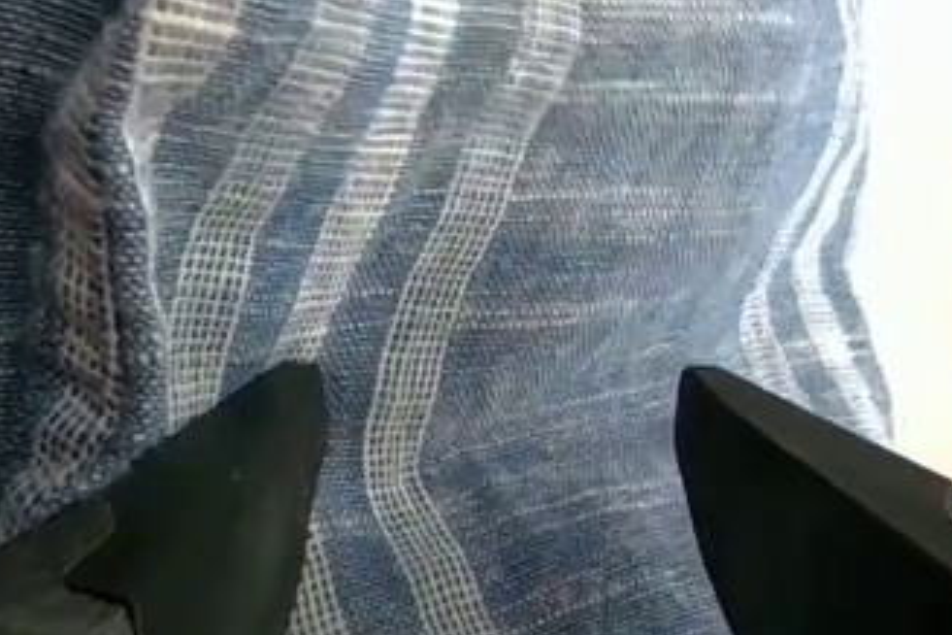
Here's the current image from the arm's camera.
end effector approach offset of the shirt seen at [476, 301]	2.1 cm
